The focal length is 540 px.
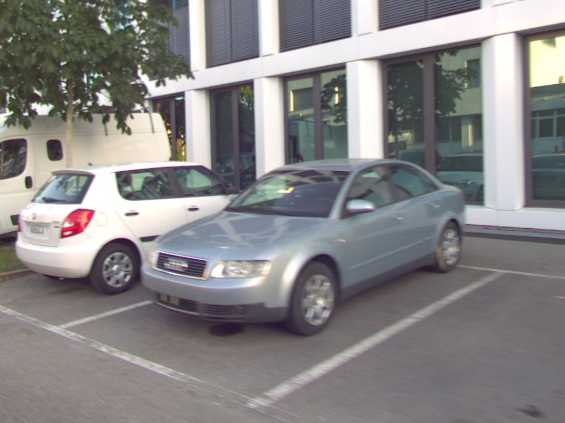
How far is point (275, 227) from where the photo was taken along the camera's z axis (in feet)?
15.6

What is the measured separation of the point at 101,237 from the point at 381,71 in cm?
729

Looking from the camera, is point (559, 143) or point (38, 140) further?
point (38, 140)

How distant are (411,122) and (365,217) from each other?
11.4 m

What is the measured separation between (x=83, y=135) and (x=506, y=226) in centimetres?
803

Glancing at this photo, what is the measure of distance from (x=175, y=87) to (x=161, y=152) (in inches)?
144

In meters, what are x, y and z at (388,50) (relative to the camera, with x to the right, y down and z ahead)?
(2.06, -3.08, 10.49)

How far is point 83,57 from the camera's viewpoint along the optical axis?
293 inches

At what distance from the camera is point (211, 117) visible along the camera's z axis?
1455cm

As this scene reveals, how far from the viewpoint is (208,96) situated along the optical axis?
1459 cm

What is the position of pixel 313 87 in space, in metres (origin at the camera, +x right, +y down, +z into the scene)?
(0.68, -2.78, 12.19)

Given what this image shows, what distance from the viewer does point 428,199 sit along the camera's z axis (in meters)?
6.29

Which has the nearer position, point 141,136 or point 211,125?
point 141,136

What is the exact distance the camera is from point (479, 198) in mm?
9871

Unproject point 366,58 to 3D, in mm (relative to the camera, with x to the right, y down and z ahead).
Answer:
(1686, -3031, 10856)

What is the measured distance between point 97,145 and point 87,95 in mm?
2231

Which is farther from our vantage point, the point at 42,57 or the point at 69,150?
the point at 69,150

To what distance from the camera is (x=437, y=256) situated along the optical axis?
639cm

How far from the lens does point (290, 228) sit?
4719 millimetres

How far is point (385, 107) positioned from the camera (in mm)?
11052

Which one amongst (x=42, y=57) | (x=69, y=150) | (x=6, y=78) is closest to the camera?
(x=42, y=57)

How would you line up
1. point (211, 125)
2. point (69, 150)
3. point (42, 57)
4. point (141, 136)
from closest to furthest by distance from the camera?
point (42, 57) < point (69, 150) < point (141, 136) < point (211, 125)

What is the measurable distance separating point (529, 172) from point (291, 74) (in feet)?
18.2
